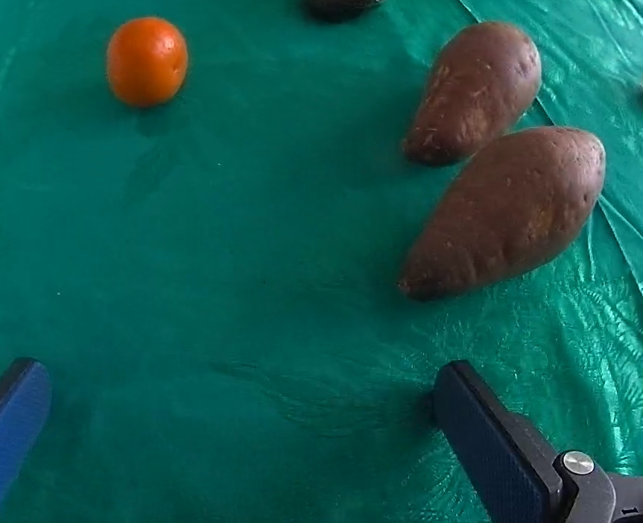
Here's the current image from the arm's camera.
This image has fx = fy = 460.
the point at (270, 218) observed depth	14 cm
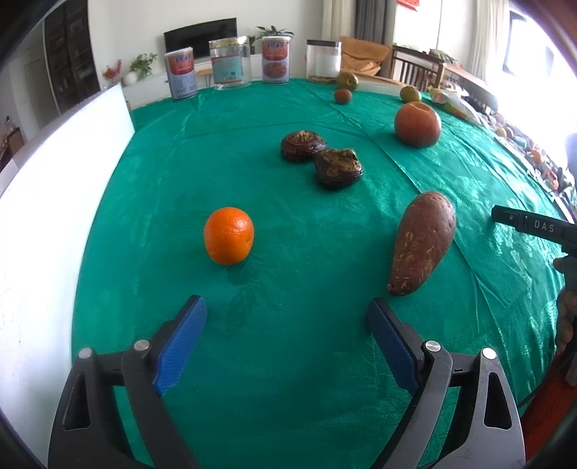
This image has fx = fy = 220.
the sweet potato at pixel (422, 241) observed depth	11 cm
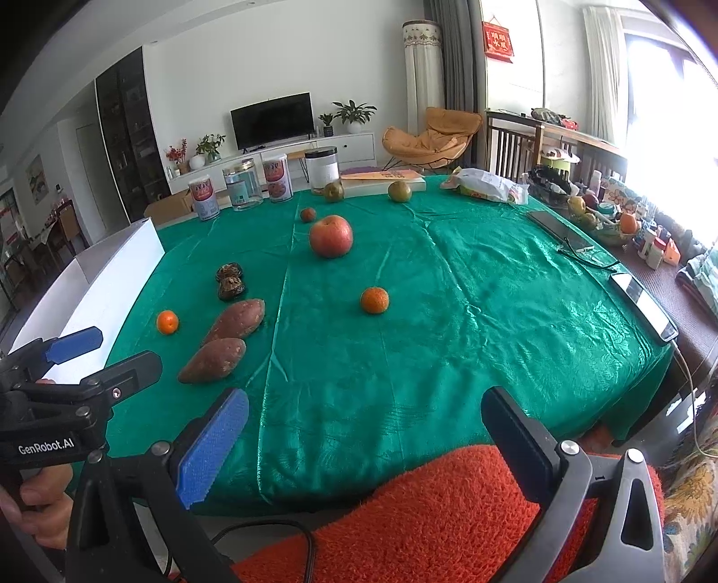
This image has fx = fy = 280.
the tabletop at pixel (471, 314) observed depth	31 cm
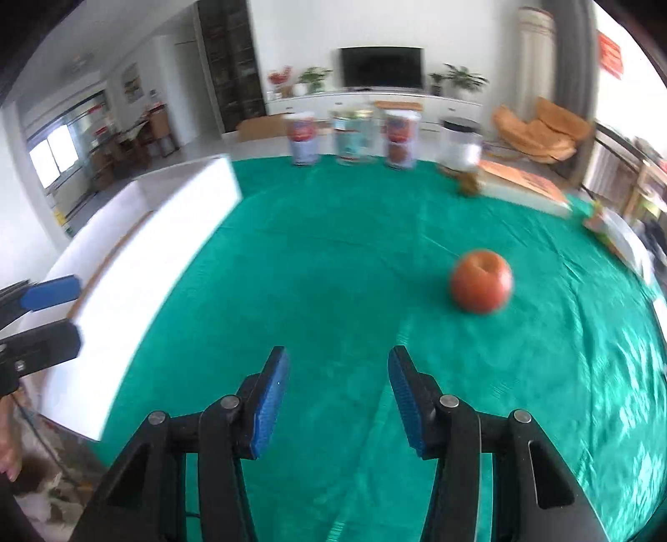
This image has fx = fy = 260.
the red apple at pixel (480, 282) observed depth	21 cm
